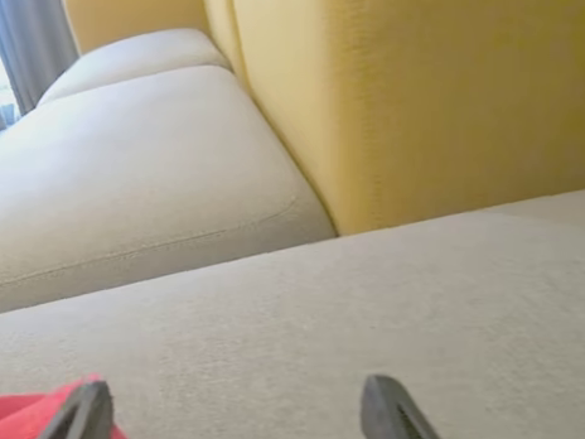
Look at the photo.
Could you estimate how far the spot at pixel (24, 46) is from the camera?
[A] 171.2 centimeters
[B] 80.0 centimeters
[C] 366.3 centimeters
C
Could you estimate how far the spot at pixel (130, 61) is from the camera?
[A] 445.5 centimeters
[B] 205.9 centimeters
B
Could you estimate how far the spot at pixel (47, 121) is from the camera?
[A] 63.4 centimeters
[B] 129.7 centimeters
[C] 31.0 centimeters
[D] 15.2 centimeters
B
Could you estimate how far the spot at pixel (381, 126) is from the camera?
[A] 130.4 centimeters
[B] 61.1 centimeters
B
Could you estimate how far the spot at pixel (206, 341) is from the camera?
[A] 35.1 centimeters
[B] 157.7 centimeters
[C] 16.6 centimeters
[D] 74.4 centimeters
A
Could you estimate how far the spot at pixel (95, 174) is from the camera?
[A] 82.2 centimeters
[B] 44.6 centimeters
A
